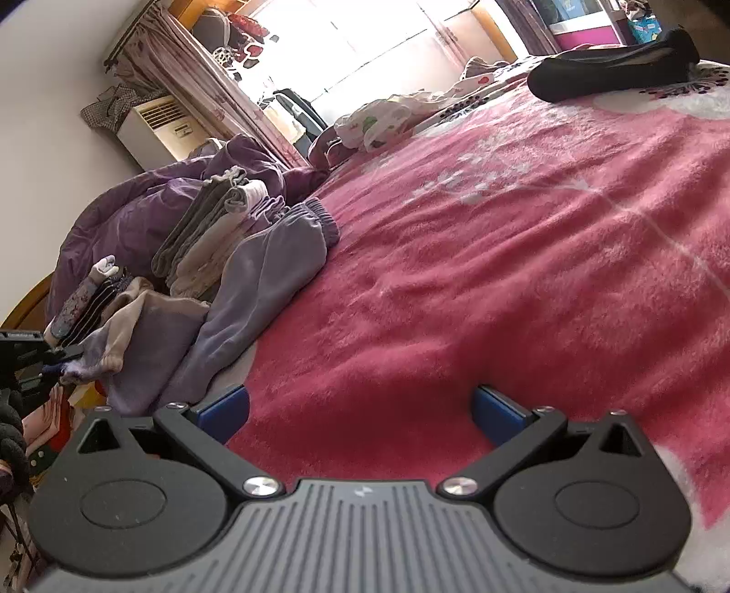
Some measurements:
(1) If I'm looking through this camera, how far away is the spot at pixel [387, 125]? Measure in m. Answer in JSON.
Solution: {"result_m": 0.651}
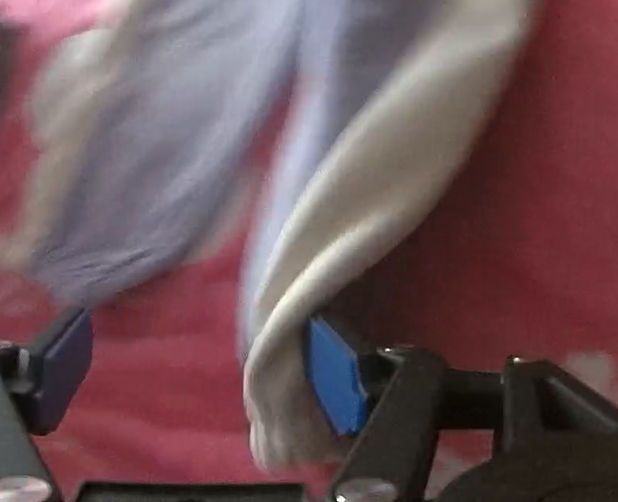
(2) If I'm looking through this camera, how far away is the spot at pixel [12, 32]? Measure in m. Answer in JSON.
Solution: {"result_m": 0.446}
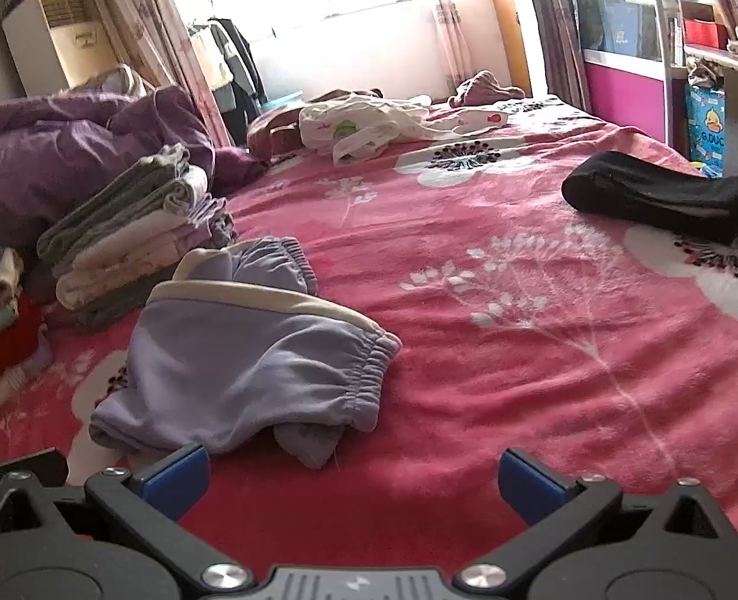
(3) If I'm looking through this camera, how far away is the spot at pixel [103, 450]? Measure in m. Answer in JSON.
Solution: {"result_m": 0.326}
